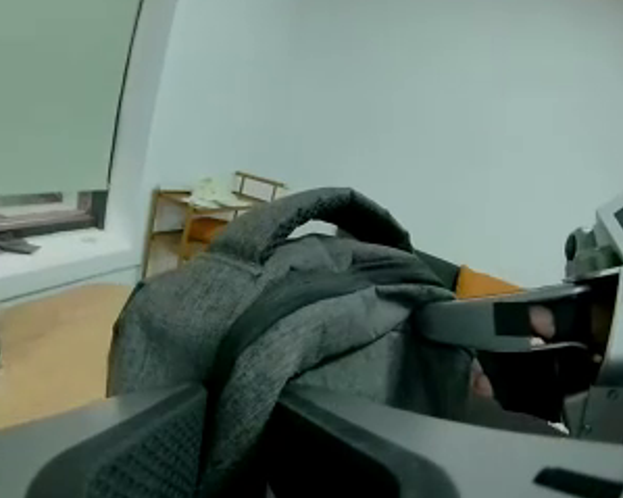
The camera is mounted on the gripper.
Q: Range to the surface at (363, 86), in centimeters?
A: Somewhere near 215.3 centimeters.
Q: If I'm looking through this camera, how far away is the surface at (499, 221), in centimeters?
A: 207.5 centimeters from the camera.
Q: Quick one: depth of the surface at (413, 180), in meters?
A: The depth is 2.192 meters.
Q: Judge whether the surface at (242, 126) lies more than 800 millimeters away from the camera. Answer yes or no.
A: yes
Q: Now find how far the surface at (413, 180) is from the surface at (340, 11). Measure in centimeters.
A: Just about 138.3 centimeters.
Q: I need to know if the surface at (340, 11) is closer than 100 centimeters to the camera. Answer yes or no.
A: no
